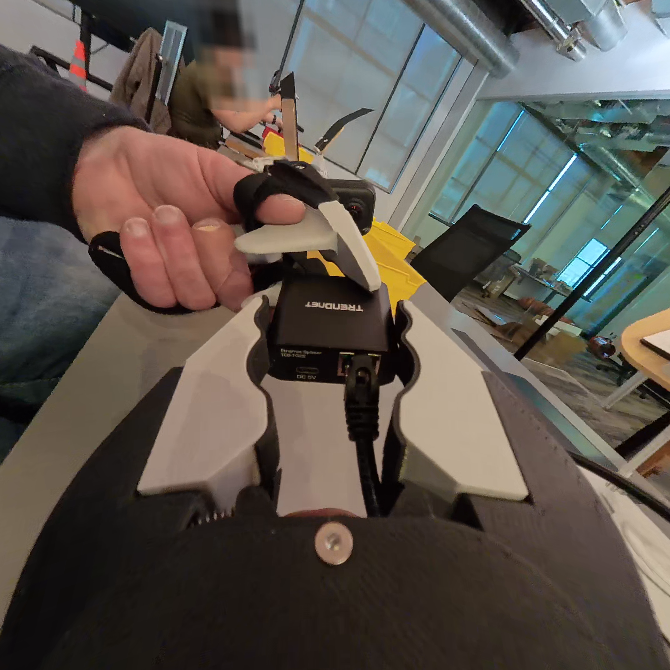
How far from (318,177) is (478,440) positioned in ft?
0.507

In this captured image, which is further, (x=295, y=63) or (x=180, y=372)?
(x=295, y=63)

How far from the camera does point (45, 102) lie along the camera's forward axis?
0.171 m

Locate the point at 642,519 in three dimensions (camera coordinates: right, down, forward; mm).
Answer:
(368, 221, 377)

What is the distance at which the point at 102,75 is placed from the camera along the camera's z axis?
2.984 metres

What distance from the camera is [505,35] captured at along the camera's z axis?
3985 millimetres

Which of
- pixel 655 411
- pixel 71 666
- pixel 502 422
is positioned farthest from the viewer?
pixel 655 411

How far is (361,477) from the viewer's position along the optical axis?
9.8 centimetres

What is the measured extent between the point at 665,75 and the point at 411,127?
9.719 feet

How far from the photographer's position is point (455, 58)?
439.3 centimetres

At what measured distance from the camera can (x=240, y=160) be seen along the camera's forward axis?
139.5cm

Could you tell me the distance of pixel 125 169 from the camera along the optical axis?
0.178m

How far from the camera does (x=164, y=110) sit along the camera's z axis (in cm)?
159.2

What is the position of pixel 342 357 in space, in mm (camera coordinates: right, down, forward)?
(3, 9, 118)

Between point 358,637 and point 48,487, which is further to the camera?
point 48,487

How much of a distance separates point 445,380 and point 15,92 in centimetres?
26.5

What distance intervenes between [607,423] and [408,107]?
4.833m

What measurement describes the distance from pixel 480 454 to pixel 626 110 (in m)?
5.380

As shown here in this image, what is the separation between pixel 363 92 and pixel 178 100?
12.327ft

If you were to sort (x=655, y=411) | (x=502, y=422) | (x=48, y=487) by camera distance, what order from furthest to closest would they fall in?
(x=655, y=411), (x=48, y=487), (x=502, y=422)

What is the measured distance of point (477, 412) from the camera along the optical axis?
0.079 metres

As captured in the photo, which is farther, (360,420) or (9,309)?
(9,309)

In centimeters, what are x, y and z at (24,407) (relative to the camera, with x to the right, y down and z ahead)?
(-27.2, 6.4, 27.0)
